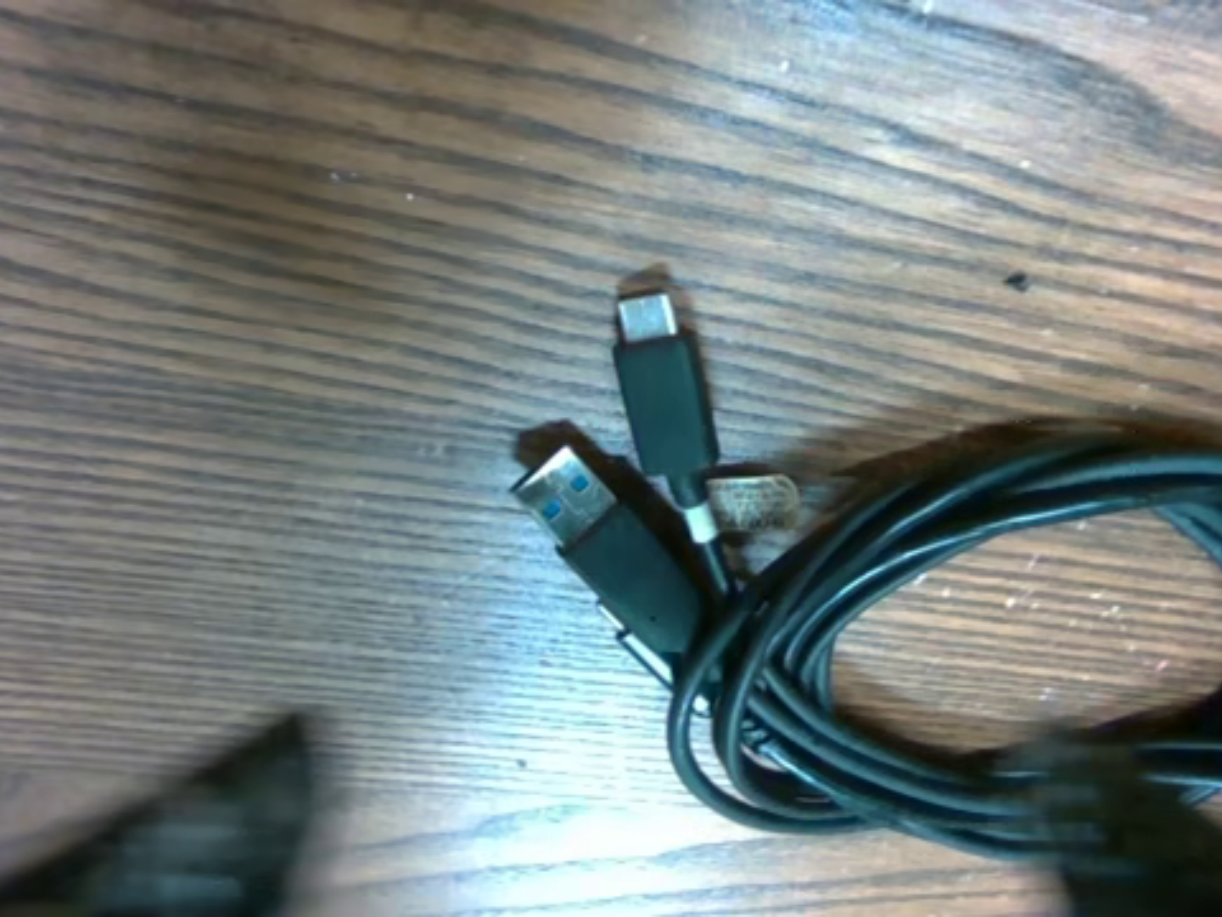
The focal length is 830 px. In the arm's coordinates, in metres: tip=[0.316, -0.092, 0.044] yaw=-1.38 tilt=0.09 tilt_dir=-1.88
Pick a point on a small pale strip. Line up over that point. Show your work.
Small pale strip: pixel (752, 497)
Going straight down, the gripper lands at: (655, 516)
Error right in the image ≈ 0.017 m
Error up in the image ≈ 0.002 m
Image right, in the arm's axes = (cos(yaw), sin(yaw)) = (cos(-1.38), sin(-1.38)) = (0.190, -0.982)
Image up, in the arm's axes = (-sin(yaw), cos(yaw)) = (0.982, 0.190)
Move = error right · image right + error up · image up = 0.017 · (0.190, -0.982) + 0.002 · (0.982, 0.190) = (0.005, -0.016) m
Goal = tip + move = (0.316, -0.092) + (0.005, -0.016) = (0.321, -0.108) m
Distance to move = √(0.005² + (-0.016)²) = 0.017 m
Lined up before the move (within 0.02 m)? 0.017 < 0.02, so yes
